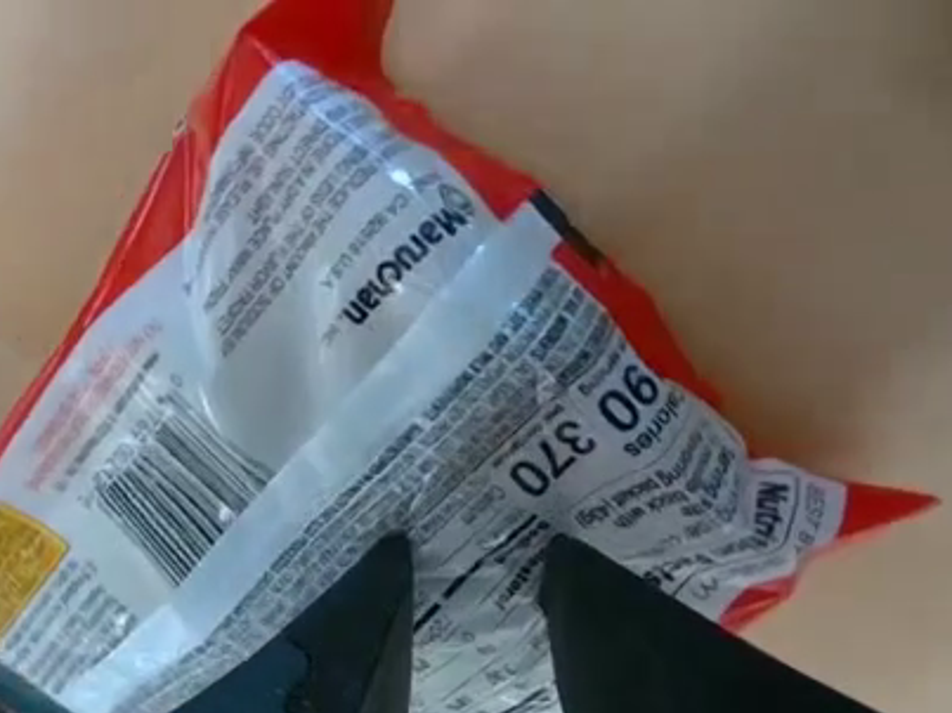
Ignoring left-right and up-down, how far ahead of the fingers along the gripper's axis is the packet @ (364, 362) in millimeters? No need to be exact. Answer in a sentence.
The along-axis distance from the fingertips to the packet @ (364, 362) works out to 5 mm.
How far across, left or right, is the packet @ (364, 362) from the jaws in millimeters? No need to be exact. Answer in a sentence.
Seen from the wrist camera, the packet @ (364, 362) is offset from the fingertips by 16 mm to the left.
